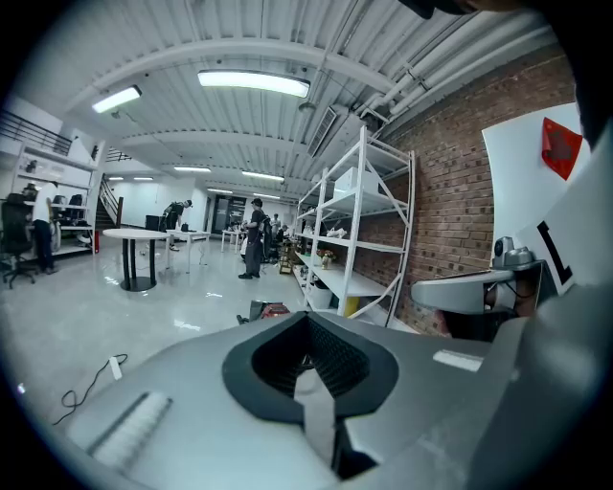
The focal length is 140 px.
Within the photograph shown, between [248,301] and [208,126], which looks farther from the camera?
[208,126]

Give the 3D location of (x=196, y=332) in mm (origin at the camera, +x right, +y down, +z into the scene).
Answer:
(-998, 824, 1003)

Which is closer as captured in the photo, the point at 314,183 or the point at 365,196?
the point at 365,196

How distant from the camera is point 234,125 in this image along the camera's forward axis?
7.044 feet

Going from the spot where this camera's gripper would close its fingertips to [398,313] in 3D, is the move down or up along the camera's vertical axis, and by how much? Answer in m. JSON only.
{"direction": "down", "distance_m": 0.644}

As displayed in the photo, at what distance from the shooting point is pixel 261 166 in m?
4.002

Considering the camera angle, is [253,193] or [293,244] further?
[253,193]

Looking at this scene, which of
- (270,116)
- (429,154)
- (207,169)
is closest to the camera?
(429,154)

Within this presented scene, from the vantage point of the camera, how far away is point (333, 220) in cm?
290.1

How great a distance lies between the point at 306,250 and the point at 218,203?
164.01 inches

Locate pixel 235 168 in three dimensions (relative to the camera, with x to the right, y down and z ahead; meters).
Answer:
(-2.368, -2.442, 4.218)

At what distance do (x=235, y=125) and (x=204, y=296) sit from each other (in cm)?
299.6

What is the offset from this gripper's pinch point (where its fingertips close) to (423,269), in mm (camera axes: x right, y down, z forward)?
(995, 180, 921)

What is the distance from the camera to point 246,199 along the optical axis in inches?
204.61

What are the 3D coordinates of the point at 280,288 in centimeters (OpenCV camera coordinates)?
(-46.8, 82.2, 247.3)

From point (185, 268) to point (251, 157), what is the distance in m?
3.200

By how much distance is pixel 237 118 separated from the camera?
6.358ft

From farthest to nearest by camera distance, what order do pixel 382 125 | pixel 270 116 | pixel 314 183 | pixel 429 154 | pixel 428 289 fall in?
pixel 314 183 > pixel 270 116 > pixel 382 125 > pixel 429 154 > pixel 428 289

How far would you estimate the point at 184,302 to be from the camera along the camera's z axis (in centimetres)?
136.7

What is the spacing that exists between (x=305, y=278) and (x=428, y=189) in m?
2.324

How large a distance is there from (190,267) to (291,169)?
12.292 ft

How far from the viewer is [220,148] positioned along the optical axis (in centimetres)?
297.4

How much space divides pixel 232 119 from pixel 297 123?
3.889ft

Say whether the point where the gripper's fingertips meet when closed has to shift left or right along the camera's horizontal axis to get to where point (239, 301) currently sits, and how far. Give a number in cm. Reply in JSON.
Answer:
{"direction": "left", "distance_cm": 89.9}

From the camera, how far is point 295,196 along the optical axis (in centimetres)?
545.6

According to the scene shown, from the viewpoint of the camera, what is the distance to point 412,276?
3.705ft

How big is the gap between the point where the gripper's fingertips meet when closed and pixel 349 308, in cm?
152.1
